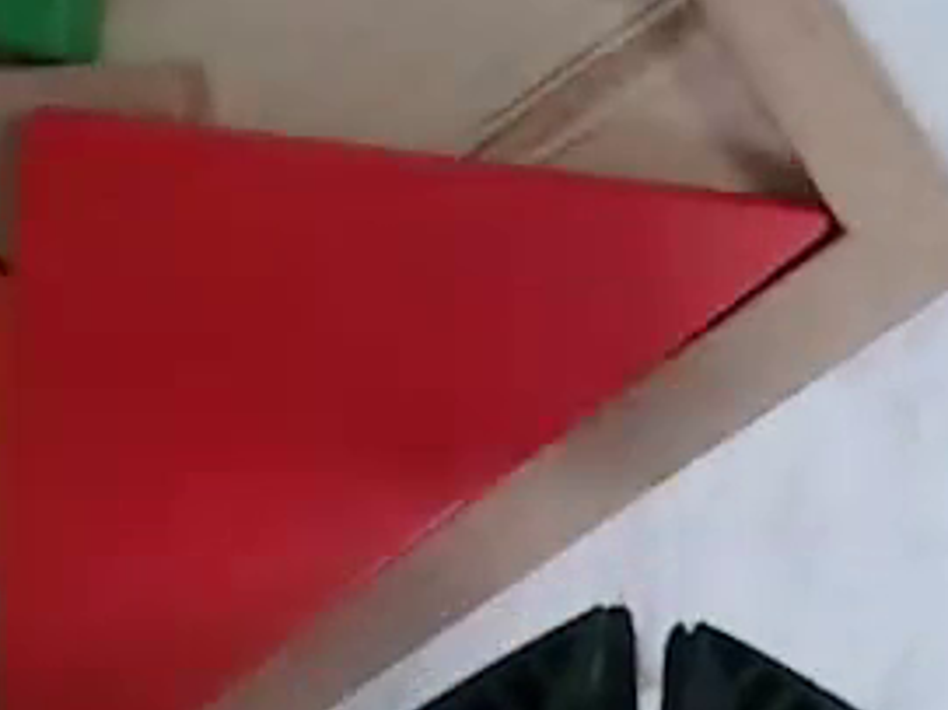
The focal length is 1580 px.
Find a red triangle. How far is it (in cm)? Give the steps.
Position in the image: (285, 348)
Opposite edges: (91, 115), (415, 542)
Size in the image = sqrt((415 - 91)^2 + (542 - 115)^2) = 536 px
Real size ≈ 5.0 cm
Depth = focal length * real size / size in the image = 1580 * 5.0 / 536 = 14.7 cm
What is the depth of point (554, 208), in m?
0.149
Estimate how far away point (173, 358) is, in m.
0.153
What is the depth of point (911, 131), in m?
0.157
